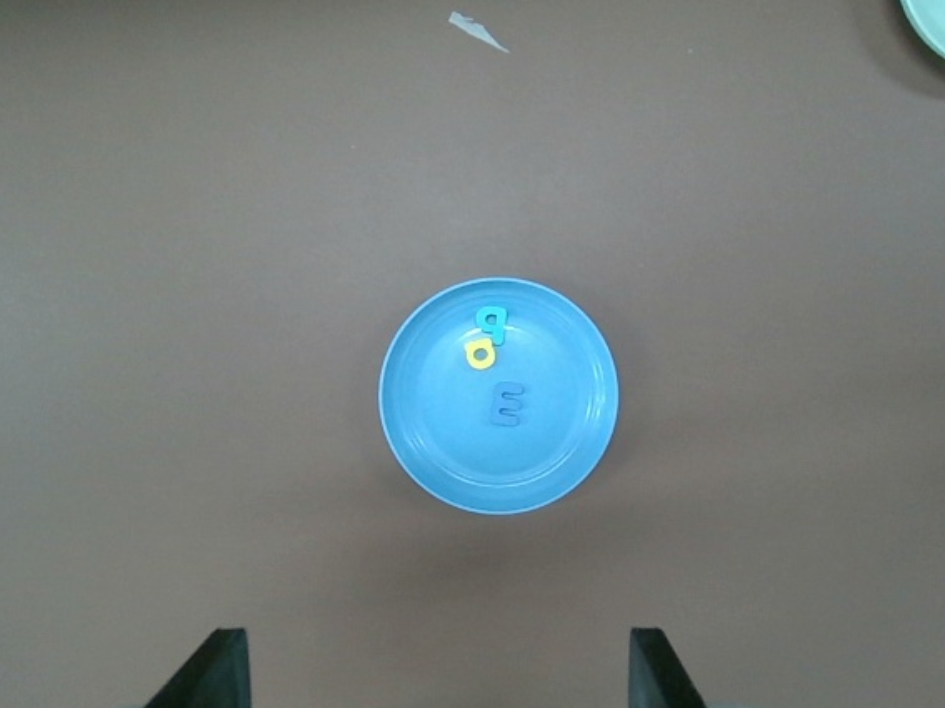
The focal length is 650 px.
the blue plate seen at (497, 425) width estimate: 19.5 cm.
